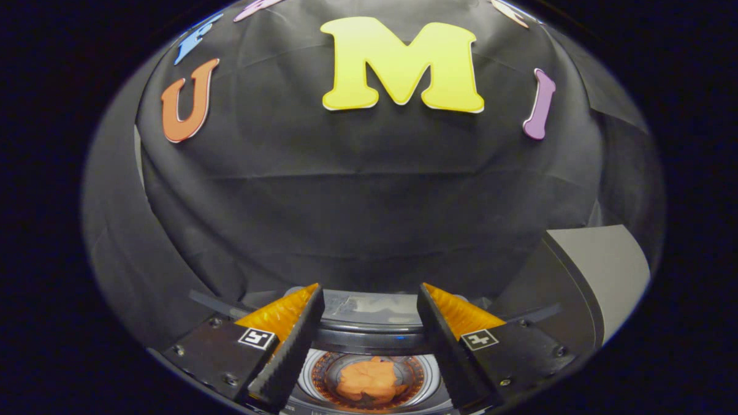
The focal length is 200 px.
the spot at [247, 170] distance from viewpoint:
45 centimeters
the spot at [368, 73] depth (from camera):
33 centimeters
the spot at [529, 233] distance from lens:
58 centimeters
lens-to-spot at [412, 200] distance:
51 centimeters
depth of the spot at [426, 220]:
55 centimeters
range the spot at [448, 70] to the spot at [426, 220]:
47 centimeters
